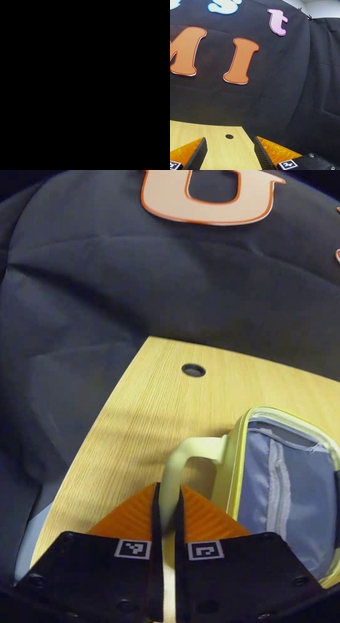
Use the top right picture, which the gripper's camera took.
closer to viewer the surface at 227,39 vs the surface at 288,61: surface at 227,39
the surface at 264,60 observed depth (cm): 61.3
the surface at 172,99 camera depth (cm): 44.3
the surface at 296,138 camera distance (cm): 74.1
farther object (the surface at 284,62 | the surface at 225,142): surface at 284,62
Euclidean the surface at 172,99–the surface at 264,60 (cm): 58.1
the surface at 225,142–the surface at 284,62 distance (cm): 66.3
